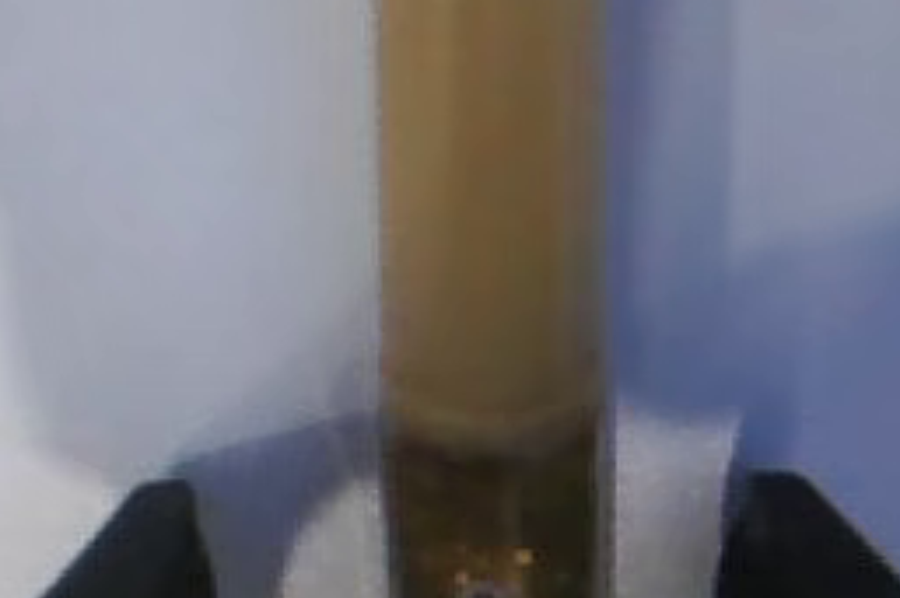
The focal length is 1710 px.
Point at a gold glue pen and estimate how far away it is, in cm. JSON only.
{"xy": [492, 1], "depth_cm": 9.0}
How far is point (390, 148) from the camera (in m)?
0.10
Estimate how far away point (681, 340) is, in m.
0.11
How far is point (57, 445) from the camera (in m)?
0.12
